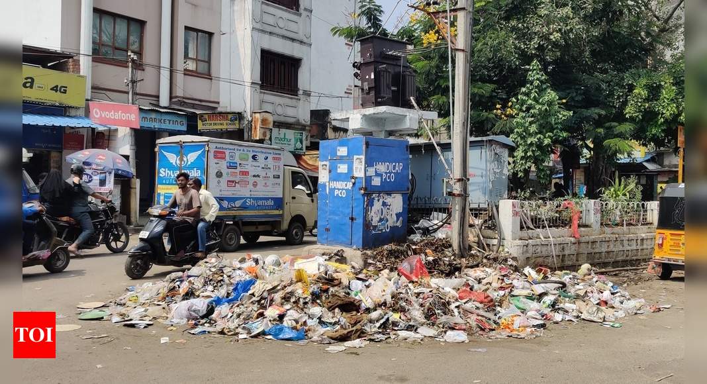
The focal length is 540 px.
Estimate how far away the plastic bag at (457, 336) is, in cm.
639.1
